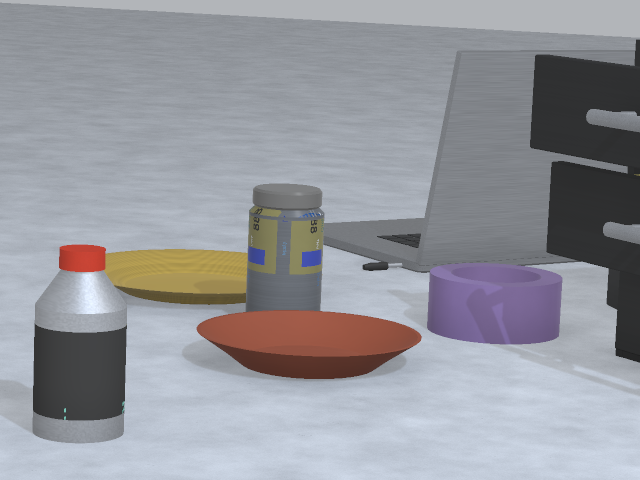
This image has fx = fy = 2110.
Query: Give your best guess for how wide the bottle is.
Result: roughly 0.06 m
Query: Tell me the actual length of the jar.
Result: roughly 0.10 m
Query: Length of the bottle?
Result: roughly 0.13 m
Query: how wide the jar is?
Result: roughly 0.06 m
